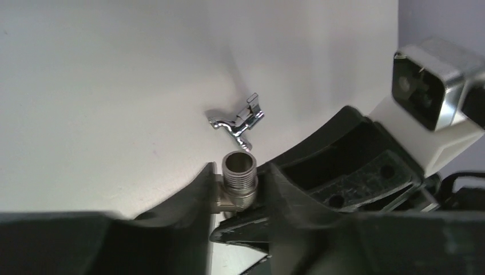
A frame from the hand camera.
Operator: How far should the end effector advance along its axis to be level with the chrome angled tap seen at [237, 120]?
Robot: 15.7 cm
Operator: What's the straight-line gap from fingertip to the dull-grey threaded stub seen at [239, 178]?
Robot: 1.5 cm
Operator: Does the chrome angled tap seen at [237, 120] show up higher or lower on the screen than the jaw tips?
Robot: higher
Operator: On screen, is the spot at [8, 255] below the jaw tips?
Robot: yes
